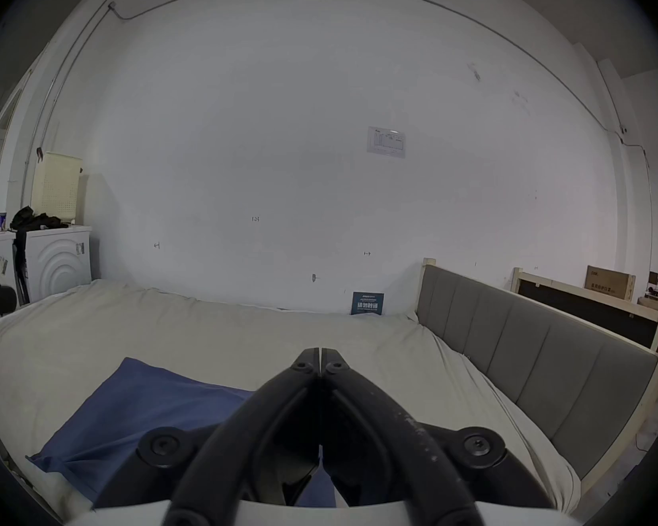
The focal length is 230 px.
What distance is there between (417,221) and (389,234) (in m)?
0.185

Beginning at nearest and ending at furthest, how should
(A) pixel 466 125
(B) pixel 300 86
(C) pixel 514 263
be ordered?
(B) pixel 300 86
(A) pixel 466 125
(C) pixel 514 263

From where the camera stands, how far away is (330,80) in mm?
1033

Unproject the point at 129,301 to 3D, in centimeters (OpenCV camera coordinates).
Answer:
(-99.6, 20.8, 83.3)

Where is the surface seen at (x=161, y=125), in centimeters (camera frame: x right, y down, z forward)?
(-107.1, -86.6, 99.7)

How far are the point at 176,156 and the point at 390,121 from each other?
1.284 metres

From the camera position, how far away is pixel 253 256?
1.168m

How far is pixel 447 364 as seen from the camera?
2.149 ft

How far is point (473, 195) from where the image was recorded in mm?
1189

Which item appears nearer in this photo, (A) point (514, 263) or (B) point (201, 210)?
(B) point (201, 210)

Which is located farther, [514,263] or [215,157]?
[514,263]

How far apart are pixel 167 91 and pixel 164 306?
54.88 inches

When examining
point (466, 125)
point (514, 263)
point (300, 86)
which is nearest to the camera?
point (300, 86)

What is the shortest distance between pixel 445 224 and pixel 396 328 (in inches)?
26.71

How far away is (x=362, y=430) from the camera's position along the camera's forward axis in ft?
0.190

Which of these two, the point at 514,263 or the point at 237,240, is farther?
the point at 514,263

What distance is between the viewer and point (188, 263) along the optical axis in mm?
1149

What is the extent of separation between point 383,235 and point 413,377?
0.767 metres

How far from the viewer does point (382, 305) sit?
1.250 m

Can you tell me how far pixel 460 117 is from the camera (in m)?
1.106

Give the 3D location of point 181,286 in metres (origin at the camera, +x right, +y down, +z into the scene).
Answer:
(-0.883, 0.149, 1.164)

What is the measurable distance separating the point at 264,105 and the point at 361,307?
4.210ft

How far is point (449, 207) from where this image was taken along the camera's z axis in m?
1.192
